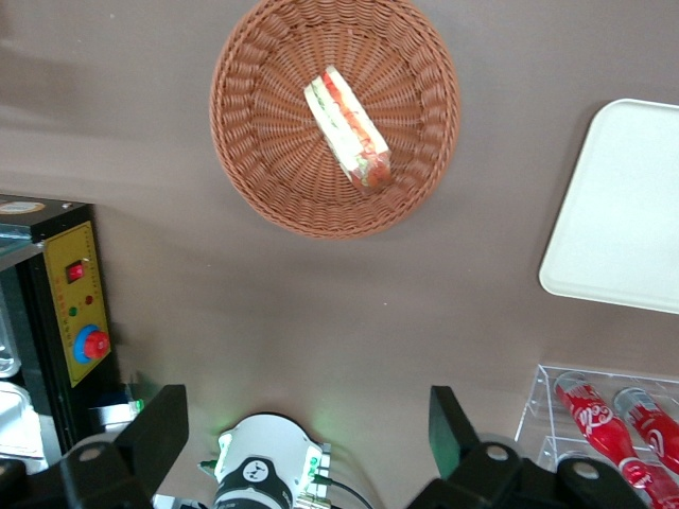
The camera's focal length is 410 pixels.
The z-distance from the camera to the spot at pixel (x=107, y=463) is 101 mm.
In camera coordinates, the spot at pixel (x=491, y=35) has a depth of 480 mm.
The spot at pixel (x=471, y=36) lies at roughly 483 mm from the camera.
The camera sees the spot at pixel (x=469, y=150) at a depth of 531 mm.
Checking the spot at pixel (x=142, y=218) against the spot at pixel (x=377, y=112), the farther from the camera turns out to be the spot at pixel (x=142, y=218).
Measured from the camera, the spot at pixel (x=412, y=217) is 572 mm away.
